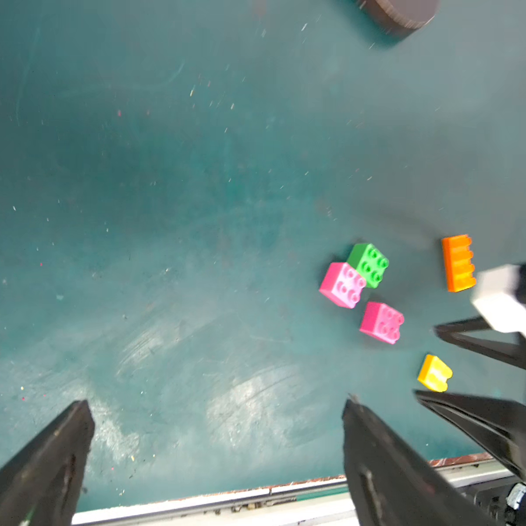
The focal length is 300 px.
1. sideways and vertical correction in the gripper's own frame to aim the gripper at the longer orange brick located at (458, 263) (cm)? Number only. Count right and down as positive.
(29.7, 8.7)
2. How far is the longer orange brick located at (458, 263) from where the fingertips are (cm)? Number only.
40.5
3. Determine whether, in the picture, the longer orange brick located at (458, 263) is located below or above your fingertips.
above
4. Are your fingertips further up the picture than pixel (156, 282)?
no
